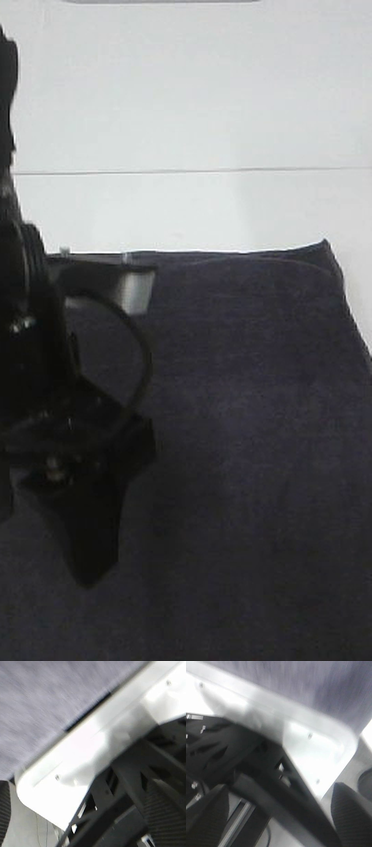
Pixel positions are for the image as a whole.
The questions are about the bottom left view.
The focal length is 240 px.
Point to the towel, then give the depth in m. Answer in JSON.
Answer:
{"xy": [20, 686], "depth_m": 0.182}

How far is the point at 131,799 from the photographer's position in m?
0.400

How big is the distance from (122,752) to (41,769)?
6.88 inches

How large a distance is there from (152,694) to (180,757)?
0.142 meters

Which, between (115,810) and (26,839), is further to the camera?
(26,839)

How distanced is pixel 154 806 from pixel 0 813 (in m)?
0.068

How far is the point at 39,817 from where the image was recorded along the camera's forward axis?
1099mm

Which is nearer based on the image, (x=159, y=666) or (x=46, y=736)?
(x=46, y=736)

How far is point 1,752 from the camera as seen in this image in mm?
212

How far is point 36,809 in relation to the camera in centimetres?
54.4

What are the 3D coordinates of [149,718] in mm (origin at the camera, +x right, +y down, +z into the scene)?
(115, -74, 500)

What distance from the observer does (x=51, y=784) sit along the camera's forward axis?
20.02 inches

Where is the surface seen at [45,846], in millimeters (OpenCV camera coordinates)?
(-191, 366, 986)

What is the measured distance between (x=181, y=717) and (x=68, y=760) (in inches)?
9.18

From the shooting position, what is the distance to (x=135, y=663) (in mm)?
206

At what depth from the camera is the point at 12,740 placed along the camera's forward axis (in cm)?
21.0

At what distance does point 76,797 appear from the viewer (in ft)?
1.825

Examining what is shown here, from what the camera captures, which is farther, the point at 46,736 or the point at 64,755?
the point at 64,755
